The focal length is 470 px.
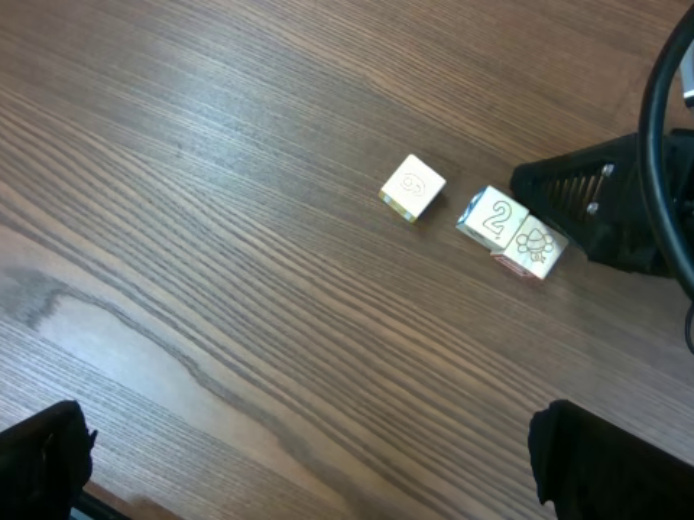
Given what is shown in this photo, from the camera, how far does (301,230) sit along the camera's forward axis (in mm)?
330

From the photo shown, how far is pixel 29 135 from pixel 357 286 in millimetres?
268

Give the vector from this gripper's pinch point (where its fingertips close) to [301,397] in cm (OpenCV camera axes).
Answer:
(-2.5, 6.3, 23.2)

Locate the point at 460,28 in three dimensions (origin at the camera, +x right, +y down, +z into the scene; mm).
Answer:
(79, -163, 333)

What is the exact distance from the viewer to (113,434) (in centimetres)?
32.8

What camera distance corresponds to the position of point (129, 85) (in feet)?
1.095

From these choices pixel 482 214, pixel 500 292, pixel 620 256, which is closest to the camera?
pixel 620 256

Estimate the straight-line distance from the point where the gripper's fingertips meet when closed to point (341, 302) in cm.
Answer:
23.3

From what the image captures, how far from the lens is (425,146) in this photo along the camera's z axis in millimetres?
330

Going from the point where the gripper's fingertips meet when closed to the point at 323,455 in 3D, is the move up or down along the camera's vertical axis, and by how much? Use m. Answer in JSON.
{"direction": "down", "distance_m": 0.103}

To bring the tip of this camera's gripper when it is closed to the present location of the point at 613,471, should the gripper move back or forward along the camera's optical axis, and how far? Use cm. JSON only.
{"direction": "back", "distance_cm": 1.9}

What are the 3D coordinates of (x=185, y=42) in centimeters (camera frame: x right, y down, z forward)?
(-11.8, -15.9, 33.4)

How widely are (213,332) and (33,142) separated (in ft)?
0.645

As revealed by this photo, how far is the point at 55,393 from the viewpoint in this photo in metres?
0.329

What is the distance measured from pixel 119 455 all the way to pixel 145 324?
0.097 metres

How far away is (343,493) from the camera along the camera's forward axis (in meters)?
0.325

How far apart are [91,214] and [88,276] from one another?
0.046 metres

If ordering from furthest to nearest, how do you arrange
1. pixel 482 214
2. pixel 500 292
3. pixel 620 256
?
pixel 500 292, pixel 482 214, pixel 620 256

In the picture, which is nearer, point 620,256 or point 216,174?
point 620,256

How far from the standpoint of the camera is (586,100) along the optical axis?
0.330 metres

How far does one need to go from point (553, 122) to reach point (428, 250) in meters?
0.123

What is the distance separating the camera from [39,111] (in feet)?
1.096

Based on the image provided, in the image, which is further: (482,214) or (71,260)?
(71,260)

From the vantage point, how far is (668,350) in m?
0.325

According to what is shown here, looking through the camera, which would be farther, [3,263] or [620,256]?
[3,263]

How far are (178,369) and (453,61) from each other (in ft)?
0.955

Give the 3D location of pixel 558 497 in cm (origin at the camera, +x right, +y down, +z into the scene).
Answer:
(4.1, 4.6, 9.2)
